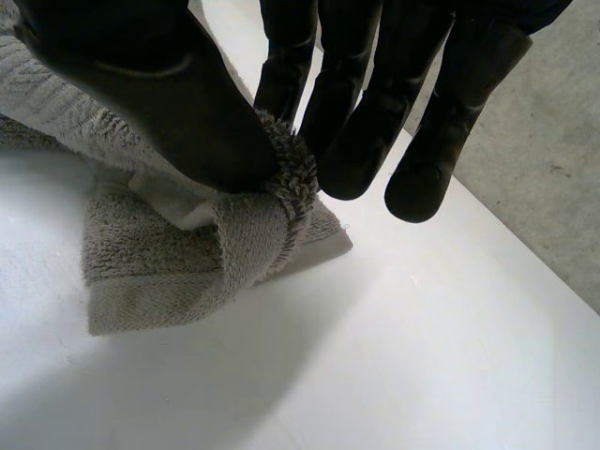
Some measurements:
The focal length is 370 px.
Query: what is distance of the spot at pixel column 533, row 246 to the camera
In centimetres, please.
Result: around 57.5 cm
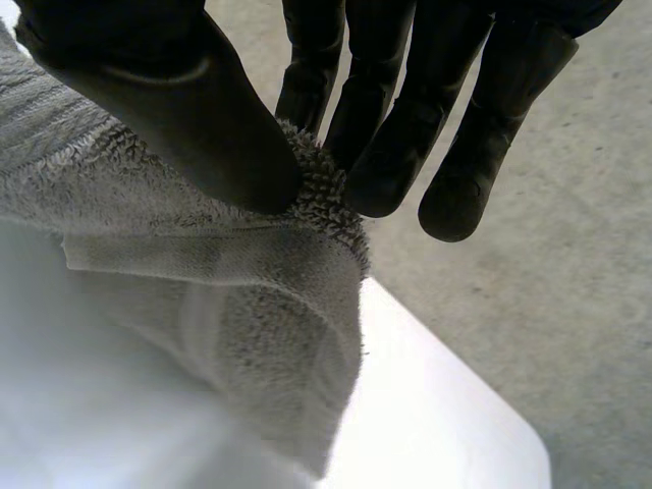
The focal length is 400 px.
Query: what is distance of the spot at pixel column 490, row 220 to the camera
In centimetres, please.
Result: around 61.2 cm
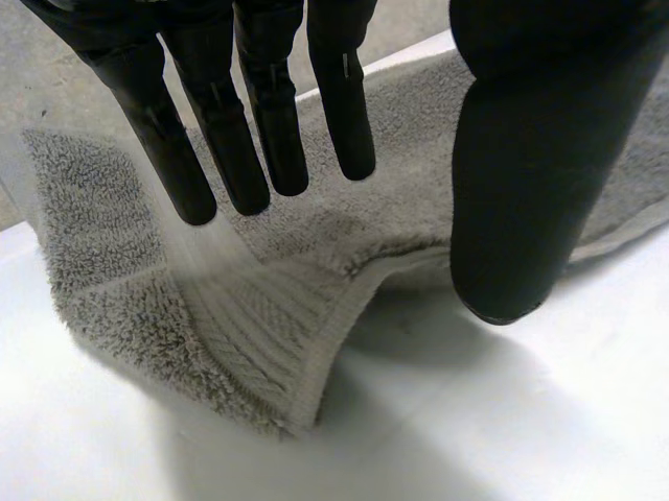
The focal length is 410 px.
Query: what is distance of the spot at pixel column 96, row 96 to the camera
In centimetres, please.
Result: around 49.9 cm
